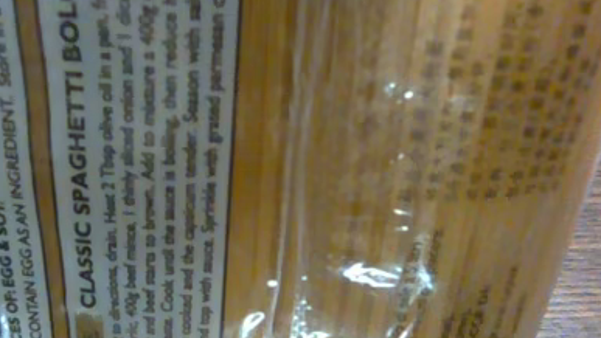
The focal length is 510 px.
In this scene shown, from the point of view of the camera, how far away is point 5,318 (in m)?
0.057

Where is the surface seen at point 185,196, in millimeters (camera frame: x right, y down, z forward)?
(-12, 3, 52)

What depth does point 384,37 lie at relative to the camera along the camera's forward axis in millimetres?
51

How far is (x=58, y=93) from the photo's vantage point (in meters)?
0.048

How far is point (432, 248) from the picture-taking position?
59 millimetres

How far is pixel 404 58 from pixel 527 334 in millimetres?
46

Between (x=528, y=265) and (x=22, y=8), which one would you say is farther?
(x=528, y=265)

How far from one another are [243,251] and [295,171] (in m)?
0.011

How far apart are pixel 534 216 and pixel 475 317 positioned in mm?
14

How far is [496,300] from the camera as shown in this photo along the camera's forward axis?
0.215 feet

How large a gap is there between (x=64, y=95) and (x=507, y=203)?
4.9 cm

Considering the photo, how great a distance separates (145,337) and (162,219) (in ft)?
0.051

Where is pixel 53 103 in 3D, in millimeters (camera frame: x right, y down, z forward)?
(-25, -7, 48)

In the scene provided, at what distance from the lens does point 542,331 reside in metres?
0.104

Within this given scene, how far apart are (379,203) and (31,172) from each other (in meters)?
0.037

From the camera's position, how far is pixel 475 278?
2.46 inches

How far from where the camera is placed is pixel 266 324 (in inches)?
2.30

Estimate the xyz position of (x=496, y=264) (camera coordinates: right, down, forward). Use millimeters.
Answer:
(23, 12, 63)

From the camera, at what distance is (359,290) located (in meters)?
0.059
